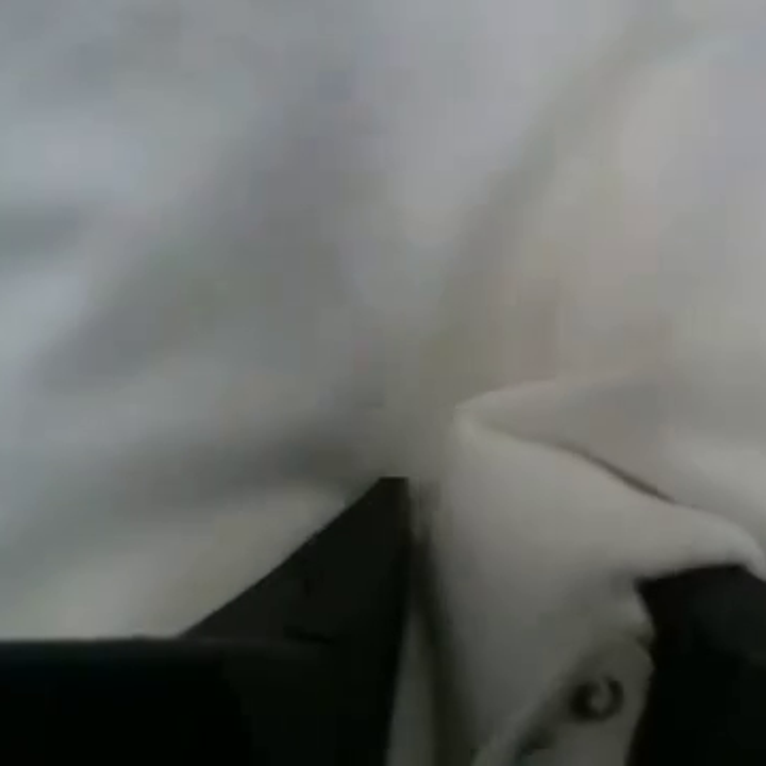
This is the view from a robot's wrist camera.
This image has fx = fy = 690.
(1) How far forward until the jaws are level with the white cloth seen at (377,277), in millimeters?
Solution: 15 mm.
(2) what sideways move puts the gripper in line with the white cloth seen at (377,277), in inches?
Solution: Left: 0.7 in.
